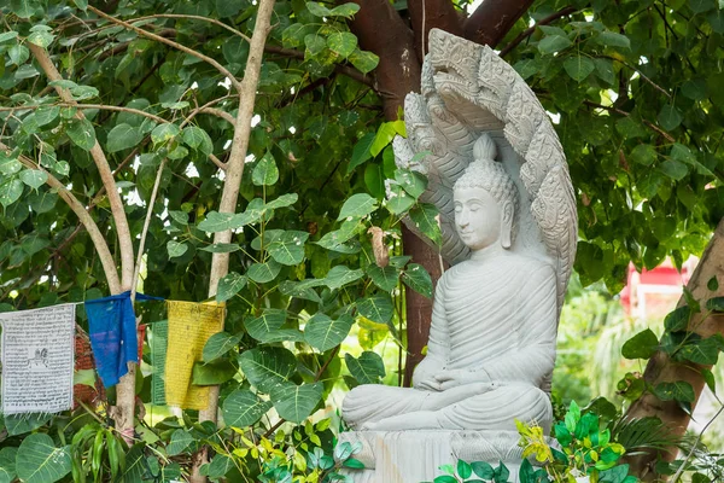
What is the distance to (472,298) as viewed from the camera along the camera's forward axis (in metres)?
3.91

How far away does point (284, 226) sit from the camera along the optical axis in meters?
5.76

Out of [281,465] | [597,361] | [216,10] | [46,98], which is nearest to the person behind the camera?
[281,465]

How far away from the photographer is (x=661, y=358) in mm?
5293

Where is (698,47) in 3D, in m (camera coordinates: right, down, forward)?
(1.75, -1.01, 6.17)

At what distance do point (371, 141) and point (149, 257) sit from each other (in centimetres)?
140

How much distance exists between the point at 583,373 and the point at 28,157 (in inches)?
476

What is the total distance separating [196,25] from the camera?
18.2ft

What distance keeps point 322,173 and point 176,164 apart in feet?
2.38

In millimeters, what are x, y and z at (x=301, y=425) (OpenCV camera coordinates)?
(-206, 621, 3994)

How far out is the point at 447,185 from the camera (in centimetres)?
425

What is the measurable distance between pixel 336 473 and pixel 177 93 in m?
2.07

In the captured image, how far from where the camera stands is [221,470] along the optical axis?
400 cm

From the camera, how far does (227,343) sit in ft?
13.6

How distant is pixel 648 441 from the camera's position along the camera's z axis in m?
4.90

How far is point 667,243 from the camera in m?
6.39

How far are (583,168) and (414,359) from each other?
1.50m

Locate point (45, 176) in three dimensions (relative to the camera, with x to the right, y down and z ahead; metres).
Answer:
(-1.08, -0.22, 4.04)

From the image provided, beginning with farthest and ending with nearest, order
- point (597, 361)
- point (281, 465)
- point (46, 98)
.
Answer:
1. point (597, 361)
2. point (46, 98)
3. point (281, 465)

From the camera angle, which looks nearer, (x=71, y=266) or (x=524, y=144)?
(x=524, y=144)

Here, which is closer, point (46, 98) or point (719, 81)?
point (46, 98)

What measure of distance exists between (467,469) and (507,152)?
53.5 inches
